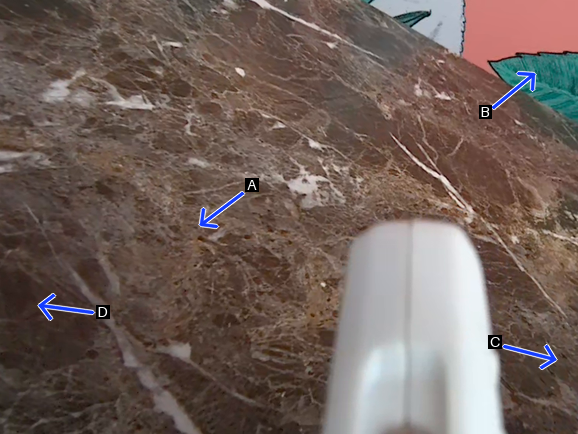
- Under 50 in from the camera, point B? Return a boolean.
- True
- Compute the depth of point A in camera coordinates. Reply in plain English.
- Measured from the camera, point A is 9.6 in away.
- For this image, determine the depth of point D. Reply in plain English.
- Point D sits 8.0 in from the camera.
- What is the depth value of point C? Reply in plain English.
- The camera sees point C at a depth of 10.8 in.
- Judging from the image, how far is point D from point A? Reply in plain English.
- distance from point D to point A is roughly 2.6 in
